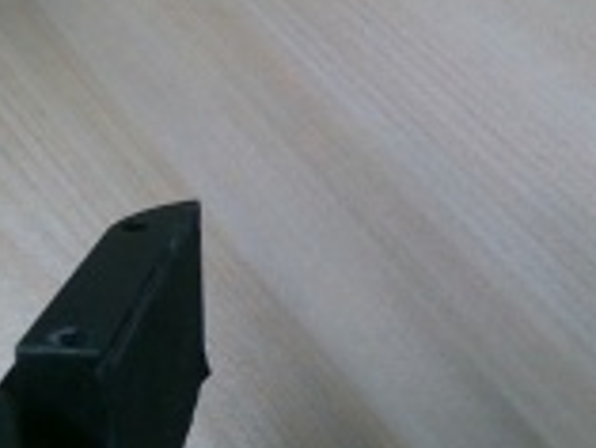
Prompt: Is it point (275, 161) or point (149, 237) that's closer to the camera?
Response: point (149, 237)

Prompt: From where this photo was taken, how far away is point (506, 1)? Report lengths in centimetres.
Response: about 16.2 cm

Prompt: In this picture, how far from the camera is point (423, 13)? Report lengths in centimetres.
Response: about 16.4 cm

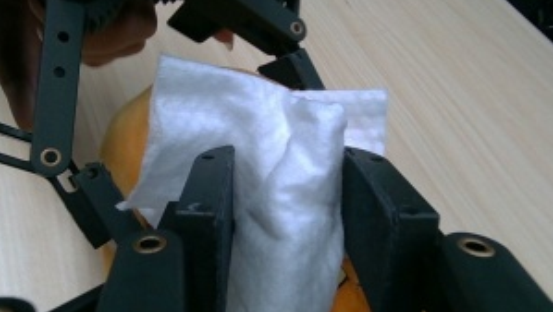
Prompt: Is it point (441, 270) or point (289, 28) that's closer to the camera?
Response: point (441, 270)

Prompt: From where this photo was taken, how far away is point (363, 76)? Report lengths in centimetres.
Response: about 33.5 cm

Prompt: In this picture, how far from the camera is point (219, 198)? Report lengths in centimetres.
Response: about 7.2 cm

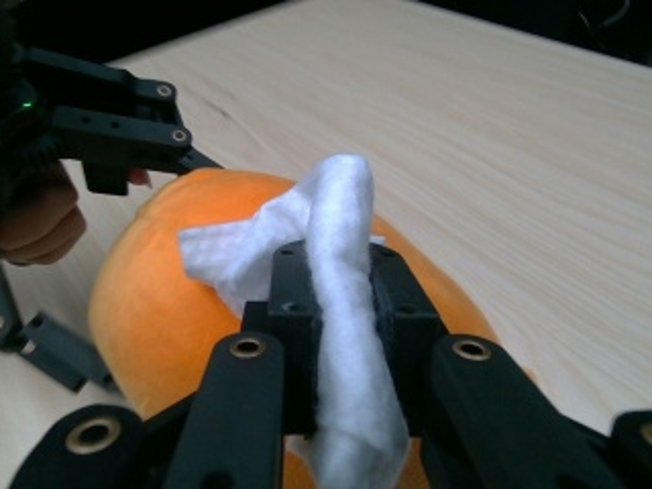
Prompt: Is it point (98, 255) or point (237, 78) that's closer to the camera?
Response: point (98, 255)

Prompt: From where this photo was taken, how far away is point (25, 306)? Report lengths in centimetres.
Response: about 25.6 cm

Prompt: In this picture, how far from the camera is point (337, 98)? Report lengths in centimetres.
Response: about 41.7 cm

